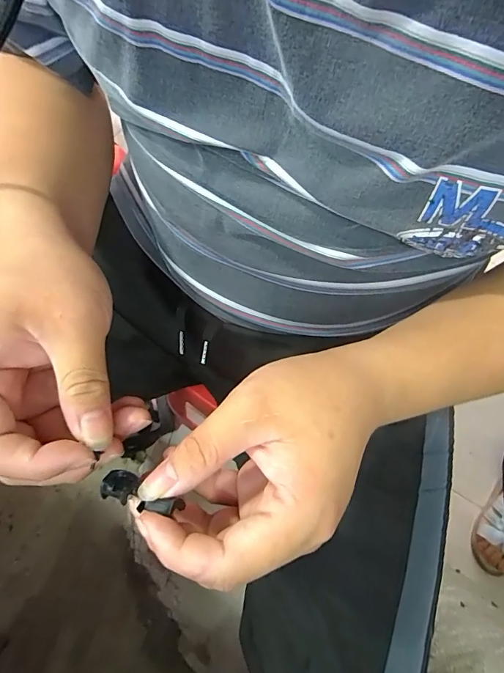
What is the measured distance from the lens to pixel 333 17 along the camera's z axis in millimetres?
171

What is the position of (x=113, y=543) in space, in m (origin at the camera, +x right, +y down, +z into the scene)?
(-0.312, 0.468, 0.928)

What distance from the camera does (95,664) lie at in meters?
0.865

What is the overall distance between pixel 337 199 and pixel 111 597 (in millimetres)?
1007

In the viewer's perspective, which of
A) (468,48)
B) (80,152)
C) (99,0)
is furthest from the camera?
(80,152)

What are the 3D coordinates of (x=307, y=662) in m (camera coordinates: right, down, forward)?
(0.045, 0.266, 0.336)

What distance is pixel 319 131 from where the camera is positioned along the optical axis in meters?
0.209

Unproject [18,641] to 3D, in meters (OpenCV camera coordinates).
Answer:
(-0.481, 0.627, 0.845)

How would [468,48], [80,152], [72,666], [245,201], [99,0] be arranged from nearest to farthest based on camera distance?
[468,48]
[99,0]
[245,201]
[80,152]
[72,666]

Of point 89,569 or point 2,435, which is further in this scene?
point 89,569

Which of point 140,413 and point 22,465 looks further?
point 140,413

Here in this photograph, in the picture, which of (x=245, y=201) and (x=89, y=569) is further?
(x=89, y=569)

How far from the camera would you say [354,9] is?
6.54 inches

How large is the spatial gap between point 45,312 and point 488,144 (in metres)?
0.210

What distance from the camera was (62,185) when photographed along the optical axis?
26.0cm

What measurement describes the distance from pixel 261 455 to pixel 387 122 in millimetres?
162

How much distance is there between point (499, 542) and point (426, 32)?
1.035m

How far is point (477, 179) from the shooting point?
7.72 inches

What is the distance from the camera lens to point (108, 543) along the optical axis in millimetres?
926

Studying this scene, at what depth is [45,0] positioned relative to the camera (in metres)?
0.250

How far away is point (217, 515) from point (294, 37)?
0.744 feet

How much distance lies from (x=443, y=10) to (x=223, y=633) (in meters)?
1.074

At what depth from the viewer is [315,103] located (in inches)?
7.70
